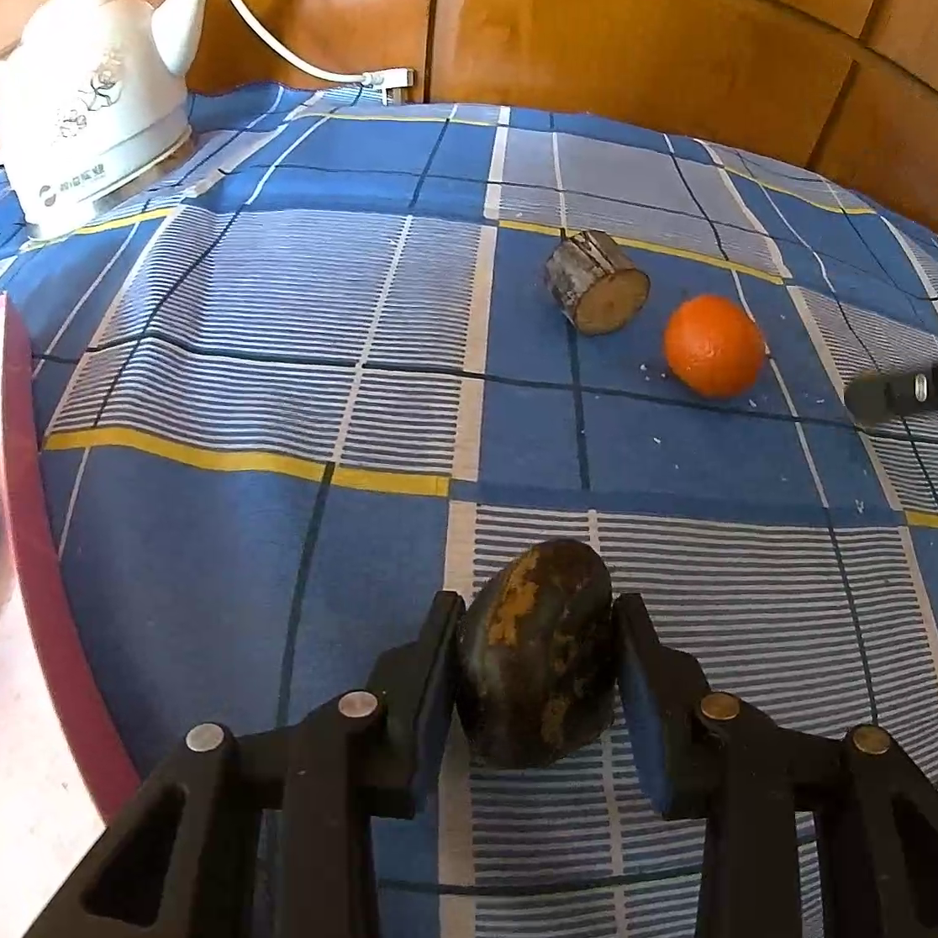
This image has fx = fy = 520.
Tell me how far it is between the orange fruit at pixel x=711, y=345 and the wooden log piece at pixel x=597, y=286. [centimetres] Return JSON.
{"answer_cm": 4.6}
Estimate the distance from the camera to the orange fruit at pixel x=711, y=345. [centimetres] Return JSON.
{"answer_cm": 17.0}
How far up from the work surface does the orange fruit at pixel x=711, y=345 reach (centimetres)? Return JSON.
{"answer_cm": 3.2}
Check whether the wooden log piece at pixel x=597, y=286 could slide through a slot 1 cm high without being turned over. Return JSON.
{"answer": false}
